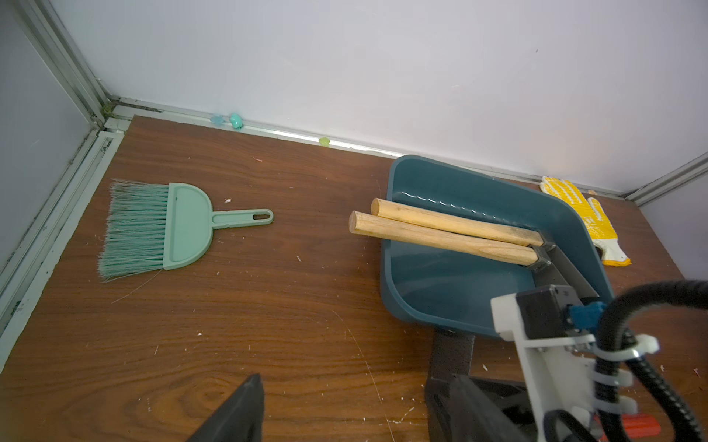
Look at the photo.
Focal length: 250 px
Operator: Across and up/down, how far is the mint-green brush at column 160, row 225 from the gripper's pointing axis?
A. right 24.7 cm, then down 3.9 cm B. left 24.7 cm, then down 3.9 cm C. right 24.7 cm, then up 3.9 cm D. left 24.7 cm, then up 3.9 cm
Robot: B
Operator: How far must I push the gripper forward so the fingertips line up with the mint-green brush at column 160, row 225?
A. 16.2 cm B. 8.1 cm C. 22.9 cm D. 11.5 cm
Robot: C
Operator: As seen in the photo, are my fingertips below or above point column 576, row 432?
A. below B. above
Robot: B
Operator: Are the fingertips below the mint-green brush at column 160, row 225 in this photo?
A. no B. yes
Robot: B
